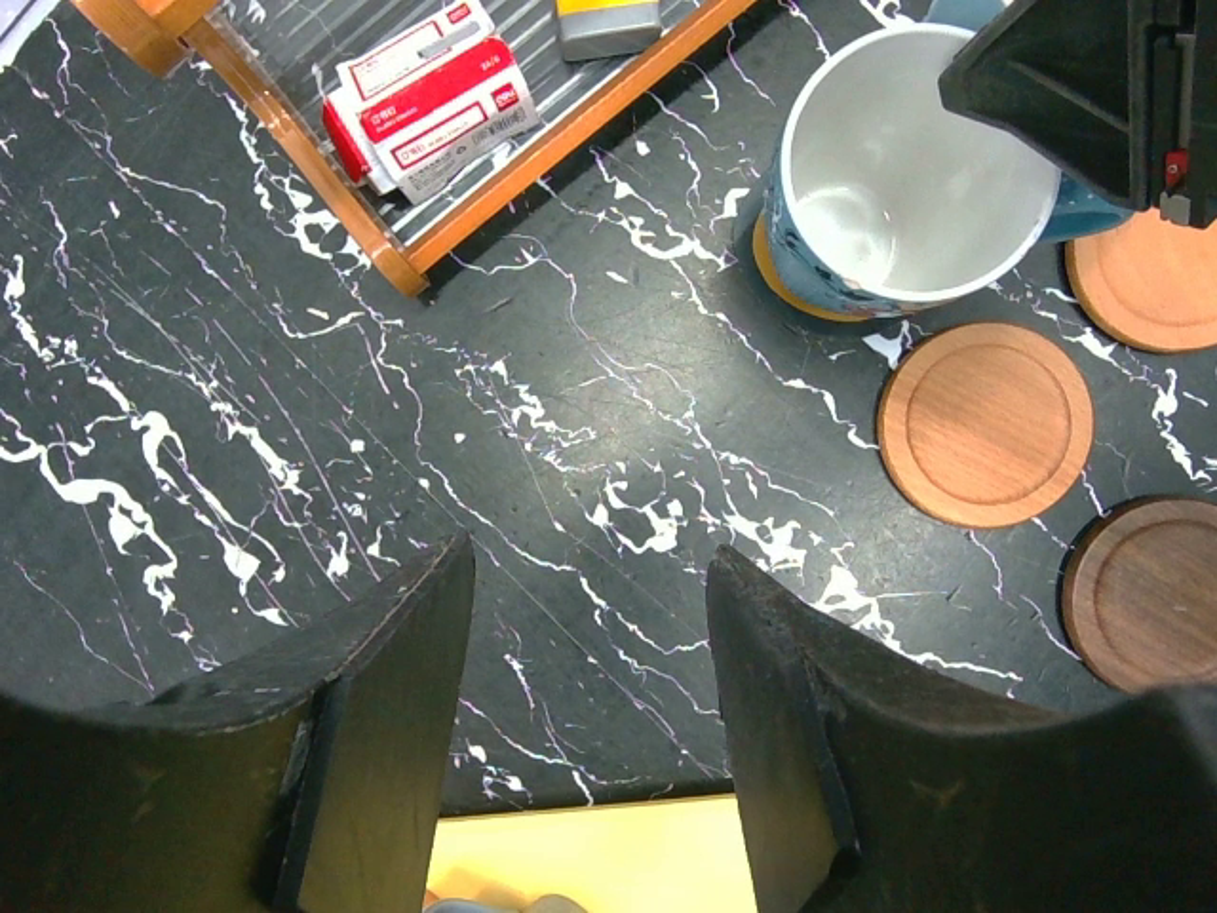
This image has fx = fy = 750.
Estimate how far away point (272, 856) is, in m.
0.065
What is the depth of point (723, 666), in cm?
12.6
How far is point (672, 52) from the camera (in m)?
0.304
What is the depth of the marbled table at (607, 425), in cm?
34.2
